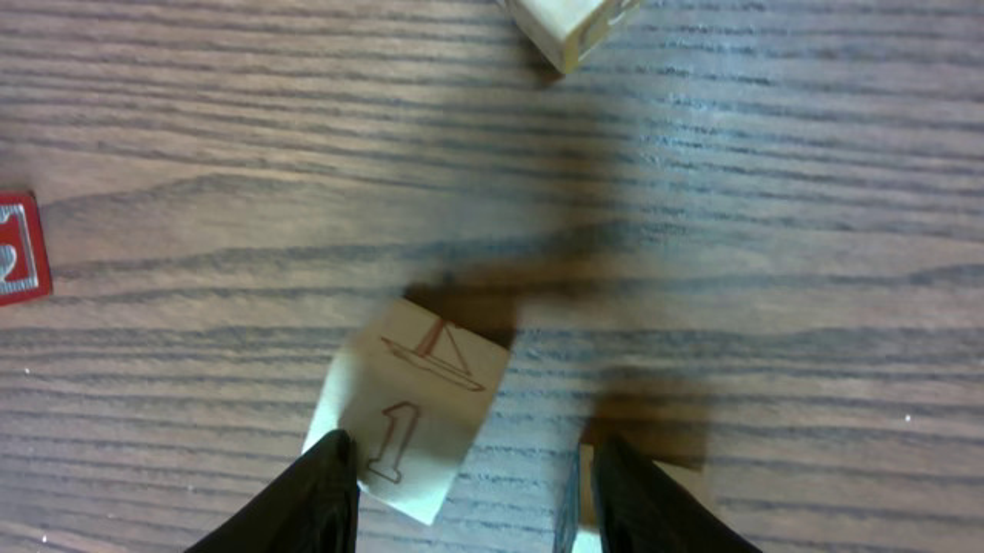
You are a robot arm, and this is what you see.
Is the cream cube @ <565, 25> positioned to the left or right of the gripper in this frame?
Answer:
right
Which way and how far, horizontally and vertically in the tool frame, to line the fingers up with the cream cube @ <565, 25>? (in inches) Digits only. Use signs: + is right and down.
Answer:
0.5, -2.9
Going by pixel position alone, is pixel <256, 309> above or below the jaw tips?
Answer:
above
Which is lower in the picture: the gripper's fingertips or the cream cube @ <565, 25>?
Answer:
the gripper's fingertips
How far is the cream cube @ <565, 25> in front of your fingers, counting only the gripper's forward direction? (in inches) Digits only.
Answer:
0.6
